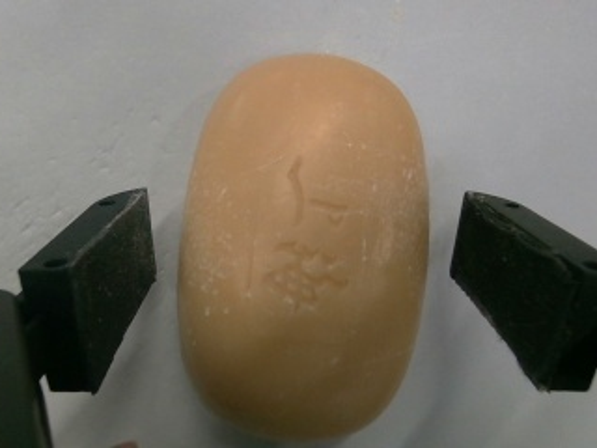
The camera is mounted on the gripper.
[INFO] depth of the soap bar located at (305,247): 8.1 cm
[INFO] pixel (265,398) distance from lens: 8.1 cm
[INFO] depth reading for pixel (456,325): 11.7 cm
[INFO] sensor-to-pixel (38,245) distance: 10.6 cm
